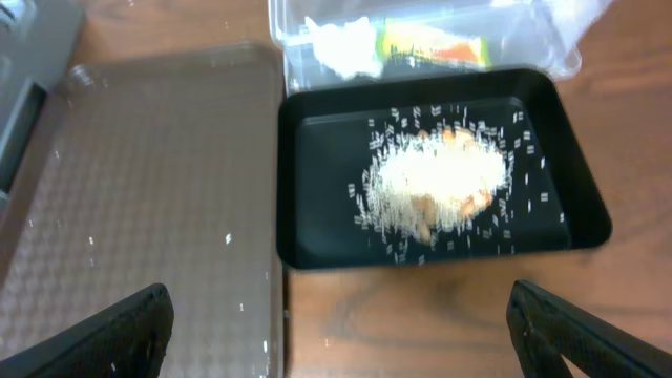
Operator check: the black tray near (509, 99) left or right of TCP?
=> Right.
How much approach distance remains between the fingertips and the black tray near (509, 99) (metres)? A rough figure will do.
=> Roughly 0.30 m.
